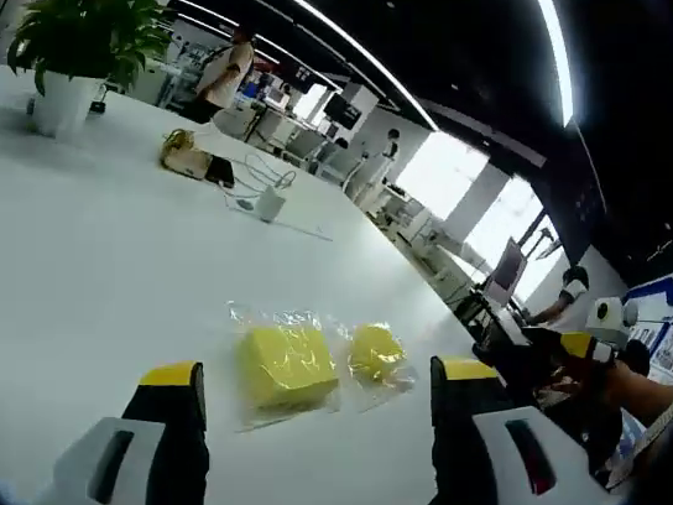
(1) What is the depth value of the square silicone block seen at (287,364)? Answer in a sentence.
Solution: The depth of the square silicone block seen at (287,364) is 22.5 cm.
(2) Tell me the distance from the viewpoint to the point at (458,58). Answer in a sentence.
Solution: The point at (458,58) lies at roughly 260.0 cm from the camera.
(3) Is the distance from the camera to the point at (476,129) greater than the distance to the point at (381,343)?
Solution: yep
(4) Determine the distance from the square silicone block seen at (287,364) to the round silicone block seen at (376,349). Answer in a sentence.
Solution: The real-world distance between the square silicone block seen at (287,364) and the round silicone block seen at (376,349) is approximately 15.3 cm.
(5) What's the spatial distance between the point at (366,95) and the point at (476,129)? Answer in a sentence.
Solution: A string stretched from the point at (366,95) to the point at (476,129) would measure 341.8 cm.
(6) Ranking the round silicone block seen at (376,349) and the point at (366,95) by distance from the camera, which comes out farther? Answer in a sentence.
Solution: Of the round silicone block seen at (376,349) and the point at (366,95), the more distant from the viewpoint is the point at (366,95).
